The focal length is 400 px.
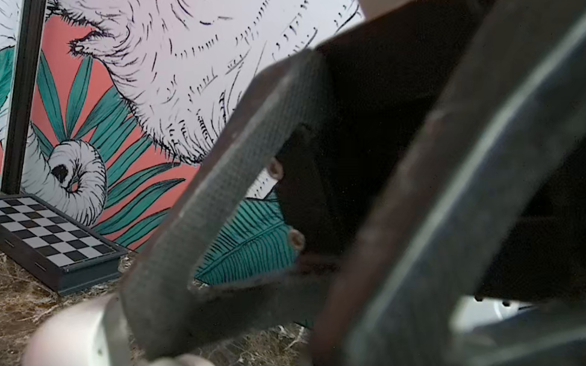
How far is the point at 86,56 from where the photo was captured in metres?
0.736

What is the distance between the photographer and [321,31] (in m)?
0.689

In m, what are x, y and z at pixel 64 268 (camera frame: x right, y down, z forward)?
(-0.292, 0.102, 0.465)

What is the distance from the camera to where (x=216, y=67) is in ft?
2.334

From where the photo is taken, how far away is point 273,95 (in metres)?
0.102

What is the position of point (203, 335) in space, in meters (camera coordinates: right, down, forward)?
(-0.018, 0.029, 0.081)

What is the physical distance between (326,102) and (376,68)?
0.046ft

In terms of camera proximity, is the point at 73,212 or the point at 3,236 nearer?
the point at 3,236

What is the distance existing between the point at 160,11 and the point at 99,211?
14.91 inches

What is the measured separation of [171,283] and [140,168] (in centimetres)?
72.5

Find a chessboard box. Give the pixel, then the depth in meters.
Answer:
[44,238], 0.515 meters

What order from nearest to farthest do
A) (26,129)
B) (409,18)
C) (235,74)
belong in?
(409,18) → (235,74) → (26,129)

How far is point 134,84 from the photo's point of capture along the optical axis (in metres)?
0.731

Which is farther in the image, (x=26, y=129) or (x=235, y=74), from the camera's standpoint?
(x=26, y=129)

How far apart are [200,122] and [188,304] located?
0.674 meters

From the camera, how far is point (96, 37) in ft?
2.391

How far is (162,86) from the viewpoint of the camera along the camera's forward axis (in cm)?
72.5

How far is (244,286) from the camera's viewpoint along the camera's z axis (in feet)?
0.299
